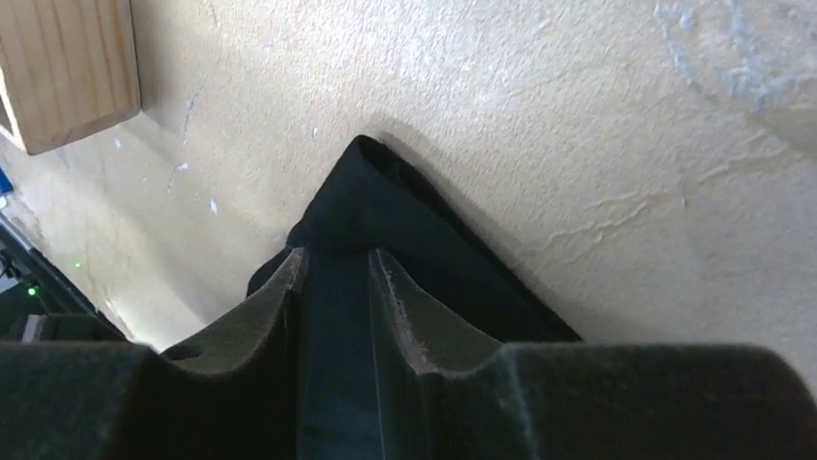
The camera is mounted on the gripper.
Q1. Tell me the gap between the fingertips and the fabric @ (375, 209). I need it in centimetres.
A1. 2.0

